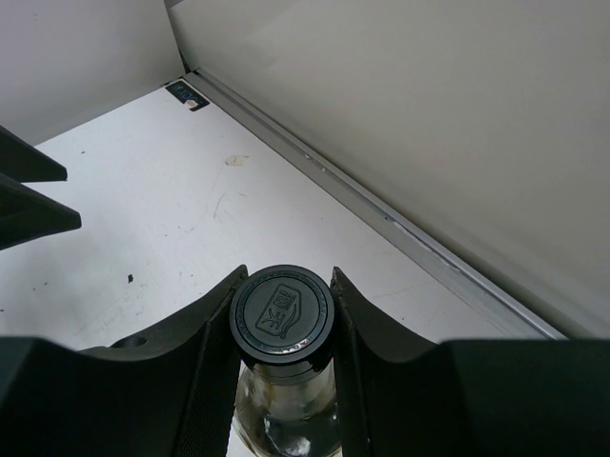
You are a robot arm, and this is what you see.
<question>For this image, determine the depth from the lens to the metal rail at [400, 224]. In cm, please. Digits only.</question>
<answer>45.1</answer>
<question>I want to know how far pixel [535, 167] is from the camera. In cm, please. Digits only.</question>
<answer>28.9</answer>
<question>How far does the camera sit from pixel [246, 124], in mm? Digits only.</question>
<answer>583</answer>
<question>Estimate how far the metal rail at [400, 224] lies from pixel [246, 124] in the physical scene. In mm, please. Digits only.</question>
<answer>293</answer>
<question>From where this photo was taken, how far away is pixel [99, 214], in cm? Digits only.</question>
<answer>48.6</answer>
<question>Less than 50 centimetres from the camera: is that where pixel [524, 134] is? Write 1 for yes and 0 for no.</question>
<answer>1</answer>
